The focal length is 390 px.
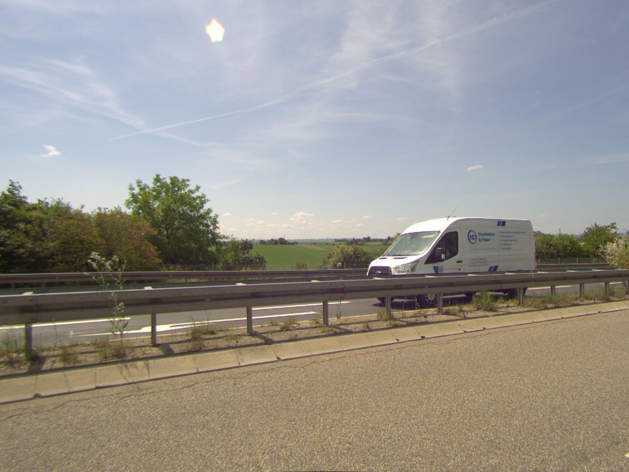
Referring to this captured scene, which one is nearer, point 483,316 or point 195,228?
point 483,316

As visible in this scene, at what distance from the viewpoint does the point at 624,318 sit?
759 centimetres

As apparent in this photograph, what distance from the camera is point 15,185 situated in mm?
19372

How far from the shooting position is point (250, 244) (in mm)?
50503

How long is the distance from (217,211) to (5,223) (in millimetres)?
19434

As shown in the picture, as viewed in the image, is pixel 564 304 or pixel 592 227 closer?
pixel 564 304

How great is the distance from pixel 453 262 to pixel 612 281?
6.01m

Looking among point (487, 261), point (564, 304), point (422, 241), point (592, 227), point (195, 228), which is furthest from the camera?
point (592, 227)

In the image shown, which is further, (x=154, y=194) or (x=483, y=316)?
(x=154, y=194)

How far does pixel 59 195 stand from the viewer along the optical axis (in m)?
18.9

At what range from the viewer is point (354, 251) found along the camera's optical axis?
39.2 meters

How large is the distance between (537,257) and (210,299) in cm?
1124

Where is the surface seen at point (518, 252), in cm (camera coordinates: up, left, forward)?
(-49, -639, 1191)

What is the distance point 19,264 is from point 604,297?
69.2ft

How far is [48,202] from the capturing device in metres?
18.1

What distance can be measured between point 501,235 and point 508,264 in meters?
0.89

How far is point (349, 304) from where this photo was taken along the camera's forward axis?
10151 millimetres

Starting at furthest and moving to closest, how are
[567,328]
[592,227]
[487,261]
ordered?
[592,227], [487,261], [567,328]

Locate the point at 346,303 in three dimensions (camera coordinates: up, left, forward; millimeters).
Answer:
(-1749, -879, 10423)

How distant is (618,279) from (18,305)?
46.5ft

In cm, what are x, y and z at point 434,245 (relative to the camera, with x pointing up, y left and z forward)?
(-30, -387, 1226)

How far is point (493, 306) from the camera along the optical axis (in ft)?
26.7

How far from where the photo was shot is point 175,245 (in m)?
31.2
